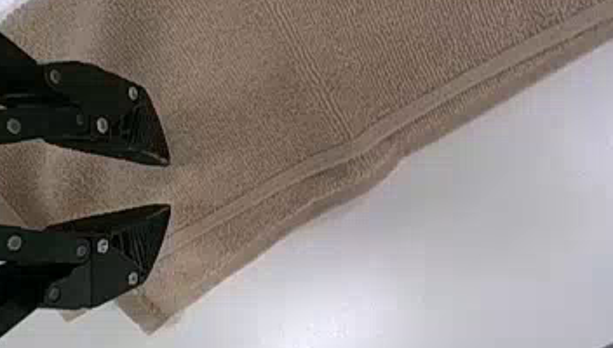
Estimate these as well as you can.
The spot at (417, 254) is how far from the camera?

9.5 inches.

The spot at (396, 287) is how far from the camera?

9.7 inches.

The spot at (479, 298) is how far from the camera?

9.9 inches.

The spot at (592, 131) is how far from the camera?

8.9 inches.

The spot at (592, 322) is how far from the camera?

10.2 inches.

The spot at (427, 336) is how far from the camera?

10.1 inches.

